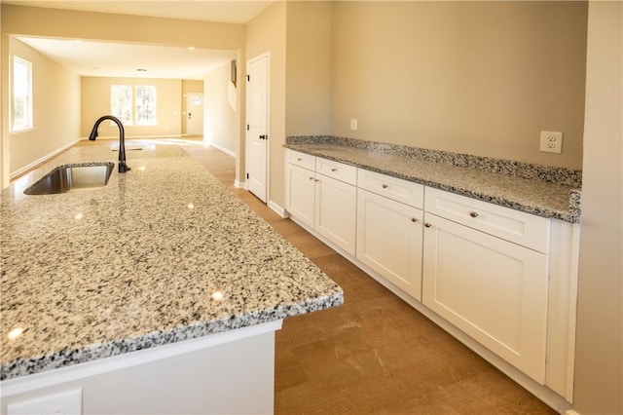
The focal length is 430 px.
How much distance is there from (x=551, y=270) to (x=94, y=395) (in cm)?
161

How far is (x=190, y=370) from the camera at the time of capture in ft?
2.41

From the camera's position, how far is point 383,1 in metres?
3.71

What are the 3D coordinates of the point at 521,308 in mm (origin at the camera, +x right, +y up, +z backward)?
(881, -423, -1806)

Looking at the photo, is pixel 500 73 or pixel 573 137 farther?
pixel 500 73

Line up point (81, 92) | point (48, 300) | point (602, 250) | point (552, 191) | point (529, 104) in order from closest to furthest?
1. point (48, 300)
2. point (602, 250)
3. point (552, 191)
4. point (529, 104)
5. point (81, 92)

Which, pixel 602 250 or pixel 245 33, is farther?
pixel 245 33

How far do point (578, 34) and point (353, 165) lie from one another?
1531mm

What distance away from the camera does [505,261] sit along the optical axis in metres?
1.87

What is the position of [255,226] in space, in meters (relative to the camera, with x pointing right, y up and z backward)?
(-0.16, -0.05, -1.23)

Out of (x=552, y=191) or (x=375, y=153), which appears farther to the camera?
(x=375, y=153)

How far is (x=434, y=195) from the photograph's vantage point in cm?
229

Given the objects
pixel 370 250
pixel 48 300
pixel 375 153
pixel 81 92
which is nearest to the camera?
pixel 48 300

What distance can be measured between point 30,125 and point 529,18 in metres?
8.98

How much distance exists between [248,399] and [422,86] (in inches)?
116

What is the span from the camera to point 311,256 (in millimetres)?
3615

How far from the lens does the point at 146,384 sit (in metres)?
0.71

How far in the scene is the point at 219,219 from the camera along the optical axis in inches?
51.5

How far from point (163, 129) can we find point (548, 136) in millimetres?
15724

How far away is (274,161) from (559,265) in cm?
383

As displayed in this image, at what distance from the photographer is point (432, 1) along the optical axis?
10.2 feet

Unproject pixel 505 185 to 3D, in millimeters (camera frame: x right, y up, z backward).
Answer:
(978, 110, -2166)

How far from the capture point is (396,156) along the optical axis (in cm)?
355
